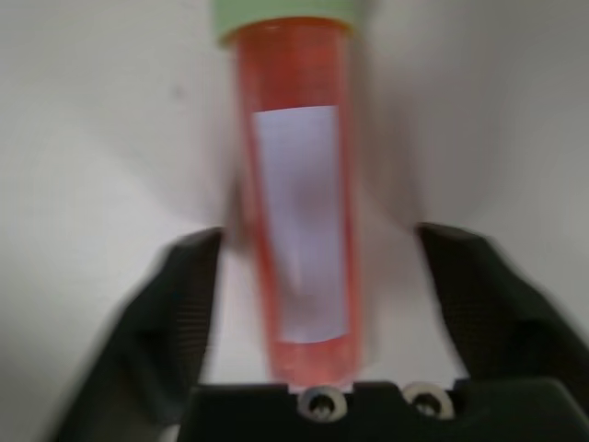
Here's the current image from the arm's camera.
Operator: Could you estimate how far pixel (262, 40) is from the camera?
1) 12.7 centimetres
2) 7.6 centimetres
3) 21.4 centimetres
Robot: 2
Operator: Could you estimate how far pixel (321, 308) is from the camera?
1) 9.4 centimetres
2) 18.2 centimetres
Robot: 1
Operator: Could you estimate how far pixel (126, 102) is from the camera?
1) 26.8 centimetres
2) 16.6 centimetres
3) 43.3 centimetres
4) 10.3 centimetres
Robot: 4
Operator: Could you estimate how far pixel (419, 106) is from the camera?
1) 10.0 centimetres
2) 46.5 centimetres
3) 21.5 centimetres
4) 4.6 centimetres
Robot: 1
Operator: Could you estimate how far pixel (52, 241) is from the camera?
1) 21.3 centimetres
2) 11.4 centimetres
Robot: 2
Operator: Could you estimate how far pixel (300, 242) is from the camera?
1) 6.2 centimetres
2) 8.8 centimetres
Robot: 2
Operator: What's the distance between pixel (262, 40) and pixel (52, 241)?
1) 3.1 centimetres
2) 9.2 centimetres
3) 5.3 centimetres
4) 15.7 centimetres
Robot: 2
